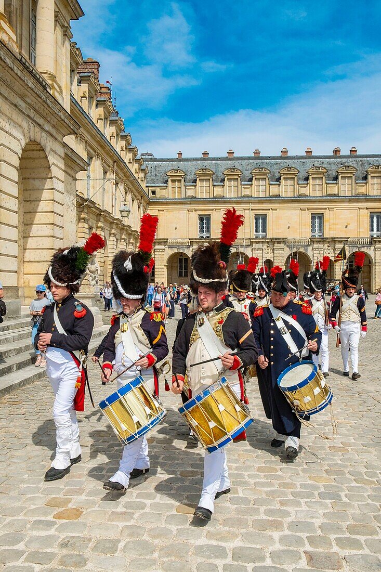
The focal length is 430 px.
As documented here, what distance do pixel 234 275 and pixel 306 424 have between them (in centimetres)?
437

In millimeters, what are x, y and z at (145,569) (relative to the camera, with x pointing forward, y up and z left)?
(2682, -1772, 283)

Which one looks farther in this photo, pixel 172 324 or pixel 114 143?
pixel 114 143

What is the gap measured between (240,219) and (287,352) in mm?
1594

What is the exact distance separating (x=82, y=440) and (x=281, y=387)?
2393mm

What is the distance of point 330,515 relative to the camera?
3.34m

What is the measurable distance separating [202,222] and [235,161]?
9.02 metres

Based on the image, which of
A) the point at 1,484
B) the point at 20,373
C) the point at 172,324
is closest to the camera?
the point at 1,484

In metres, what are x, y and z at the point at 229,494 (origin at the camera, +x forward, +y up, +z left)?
(3.71, -1.80, -0.34)

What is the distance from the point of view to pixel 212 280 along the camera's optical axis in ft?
11.8

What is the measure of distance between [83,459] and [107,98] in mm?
30488

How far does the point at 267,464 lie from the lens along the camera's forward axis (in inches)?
171

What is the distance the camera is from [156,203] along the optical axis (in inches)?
1891

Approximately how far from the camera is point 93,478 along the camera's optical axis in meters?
3.99

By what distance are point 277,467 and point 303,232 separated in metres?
45.1

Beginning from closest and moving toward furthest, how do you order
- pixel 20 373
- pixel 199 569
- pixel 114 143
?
pixel 199 569, pixel 20 373, pixel 114 143

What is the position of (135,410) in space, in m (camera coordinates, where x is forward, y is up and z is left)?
(3.46, -1.00, 0.44)

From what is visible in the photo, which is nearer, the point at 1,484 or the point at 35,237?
the point at 1,484

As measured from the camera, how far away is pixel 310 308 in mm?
5020

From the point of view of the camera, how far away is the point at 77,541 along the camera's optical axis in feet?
9.73

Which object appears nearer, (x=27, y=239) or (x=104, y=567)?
(x=104, y=567)

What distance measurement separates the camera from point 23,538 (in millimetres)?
2988

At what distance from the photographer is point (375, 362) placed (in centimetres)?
1048
